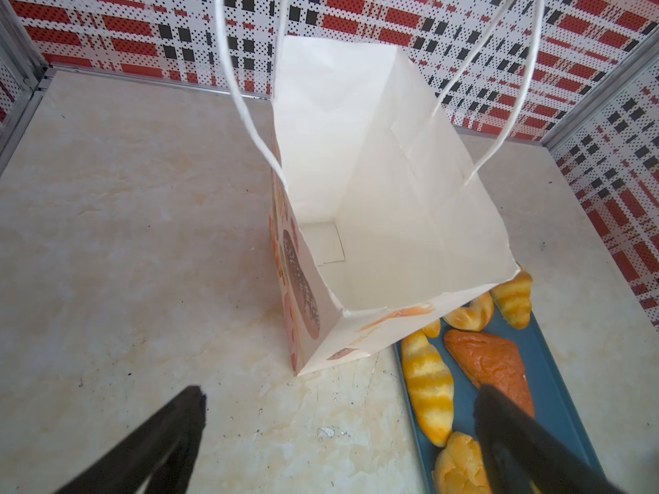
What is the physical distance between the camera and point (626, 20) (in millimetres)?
541

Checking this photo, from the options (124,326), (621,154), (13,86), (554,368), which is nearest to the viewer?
(124,326)

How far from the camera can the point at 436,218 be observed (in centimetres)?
22.9

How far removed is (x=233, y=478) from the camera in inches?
11.71

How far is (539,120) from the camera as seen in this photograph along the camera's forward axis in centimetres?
73.8

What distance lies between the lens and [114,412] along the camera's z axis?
0.988 feet

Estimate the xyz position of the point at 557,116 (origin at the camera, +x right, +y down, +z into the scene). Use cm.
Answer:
(62.4, -33.4, 72.9)

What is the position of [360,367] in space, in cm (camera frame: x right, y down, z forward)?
(4.3, 15.1, 37.5)

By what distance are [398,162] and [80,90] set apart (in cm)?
55.2

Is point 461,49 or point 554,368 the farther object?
point 461,49

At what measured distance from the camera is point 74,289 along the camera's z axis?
1.128ft

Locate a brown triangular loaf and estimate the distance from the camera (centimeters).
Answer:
(490, 363), 36.9 centimeters

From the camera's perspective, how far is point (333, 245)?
44.4 cm

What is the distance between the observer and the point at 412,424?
13.85 inches

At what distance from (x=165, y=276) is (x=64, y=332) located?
11.0 cm

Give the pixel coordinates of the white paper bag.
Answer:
[387,192]

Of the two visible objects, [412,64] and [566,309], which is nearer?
[412,64]

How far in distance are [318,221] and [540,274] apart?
17.55 inches

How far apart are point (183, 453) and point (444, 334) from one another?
0.402 meters
